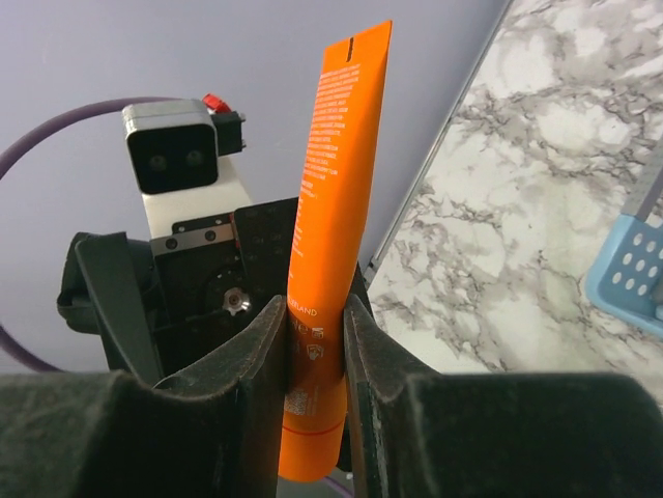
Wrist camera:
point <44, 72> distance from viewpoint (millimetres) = 484
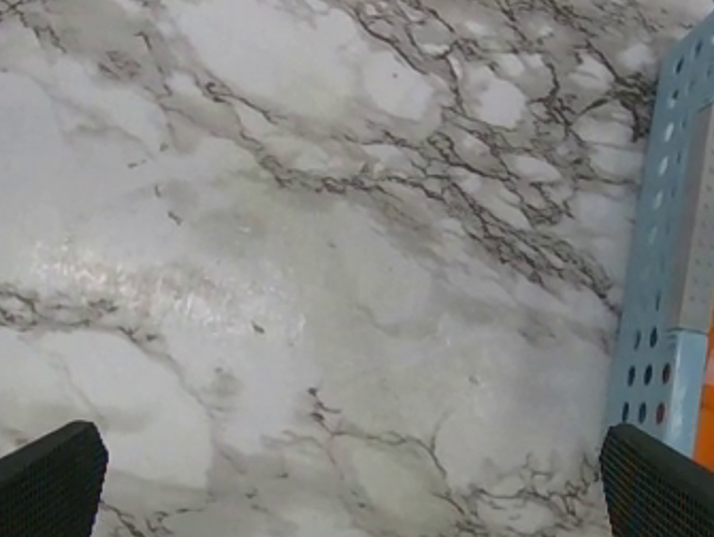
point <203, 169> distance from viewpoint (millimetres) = 339
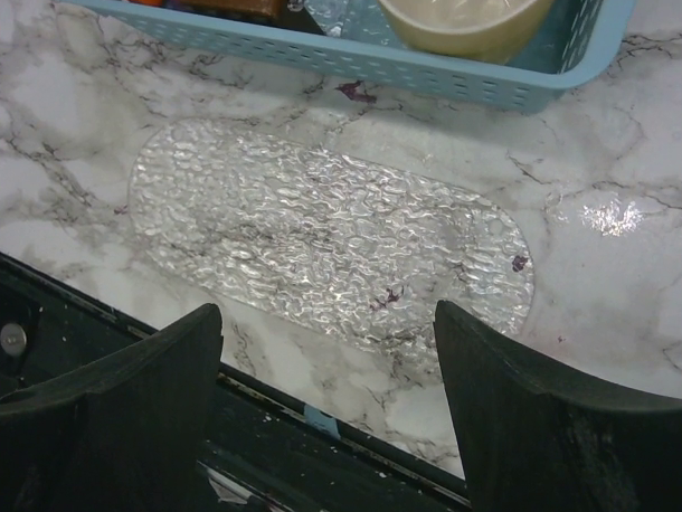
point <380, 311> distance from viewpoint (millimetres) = 283
